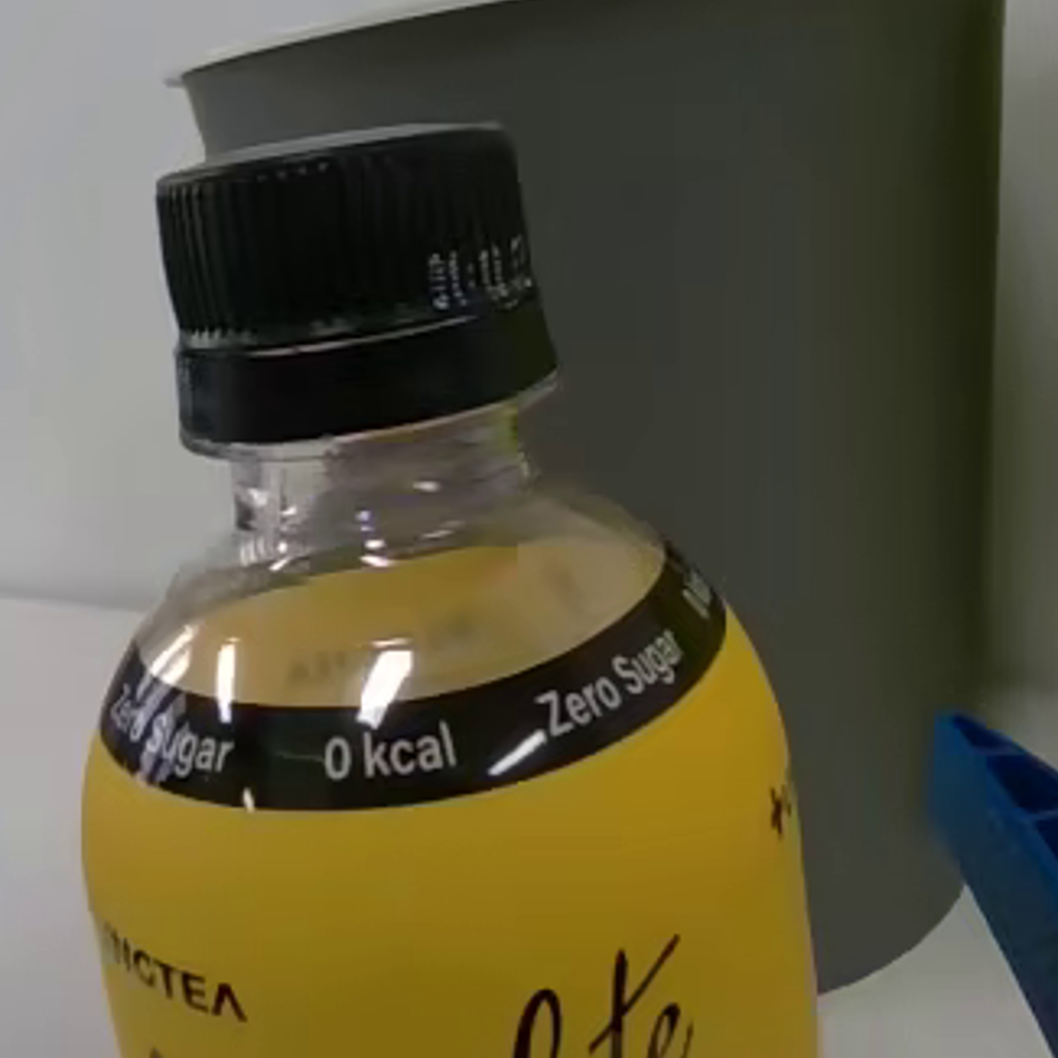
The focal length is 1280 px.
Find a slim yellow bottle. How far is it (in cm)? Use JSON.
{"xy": [450, 929], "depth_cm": 8.6}
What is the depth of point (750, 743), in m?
0.098
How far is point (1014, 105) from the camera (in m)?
0.368
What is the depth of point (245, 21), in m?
0.488
